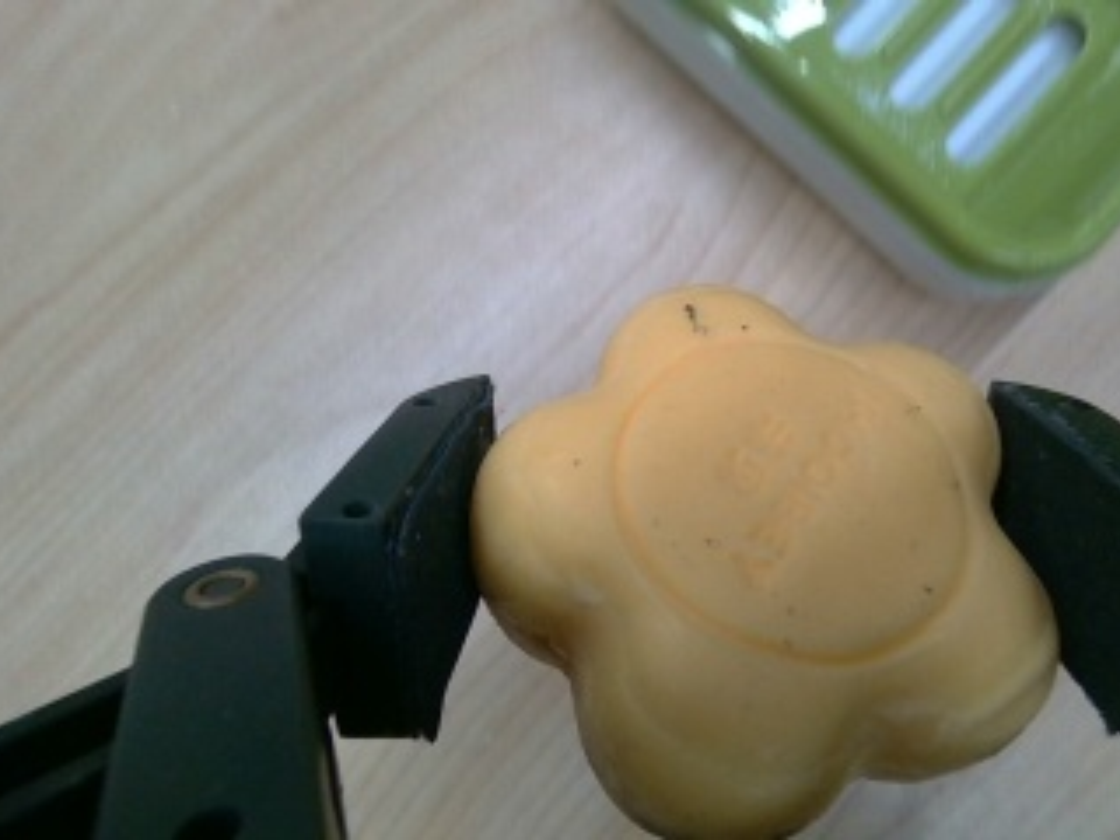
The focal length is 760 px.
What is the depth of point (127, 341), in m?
0.171
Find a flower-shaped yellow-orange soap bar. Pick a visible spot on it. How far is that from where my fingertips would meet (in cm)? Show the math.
Where the fingertips would meet: at (729, 433), depth: about 11.2 cm
Flower-shaped yellow-orange soap bar: at (764, 558), depth: about 6.7 cm
Ahead = object depth - fingertip depth = 6.7 - 11.2 = -4.5 cm
Right of the fingertips: about -0.1 cm
Down from the fingertips: about 1.0 cm
Distance = sqrt(ahead^2 + right^2 + down^2) = sqrt((-4.5)^2 + (-0.1)^2 + 1.0^2) = 4.6 cm
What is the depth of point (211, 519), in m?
0.169
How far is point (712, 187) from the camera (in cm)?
17.2
